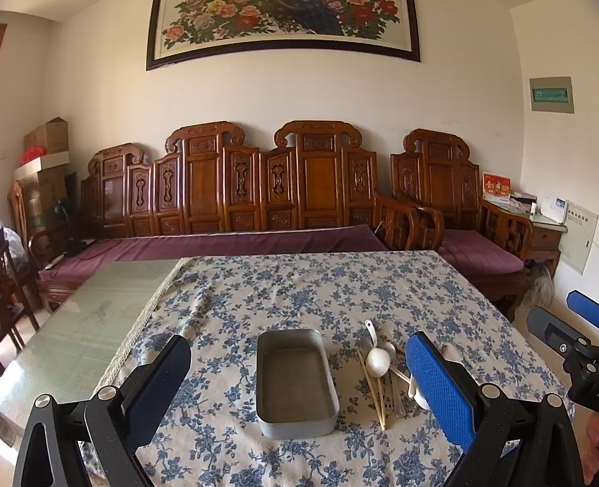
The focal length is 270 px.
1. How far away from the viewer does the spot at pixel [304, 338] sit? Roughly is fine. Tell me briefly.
The spot at pixel [304, 338] appears at a camera distance of 0.50m.
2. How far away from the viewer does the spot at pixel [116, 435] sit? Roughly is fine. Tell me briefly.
The spot at pixel [116, 435] appears at a camera distance of 0.04m.
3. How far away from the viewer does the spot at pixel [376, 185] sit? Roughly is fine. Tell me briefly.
The spot at pixel [376, 185] appears at a camera distance of 1.56m.
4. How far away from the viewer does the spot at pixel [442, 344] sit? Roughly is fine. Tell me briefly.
The spot at pixel [442, 344] appears at a camera distance of 0.50m.
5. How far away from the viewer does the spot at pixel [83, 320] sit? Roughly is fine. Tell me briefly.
The spot at pixel [83, 320] appears at a camera distance of 0.56m.
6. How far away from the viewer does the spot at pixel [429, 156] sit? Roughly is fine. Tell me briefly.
The spot at pixel [429, 156] appears at a camera distance of 1.53m.
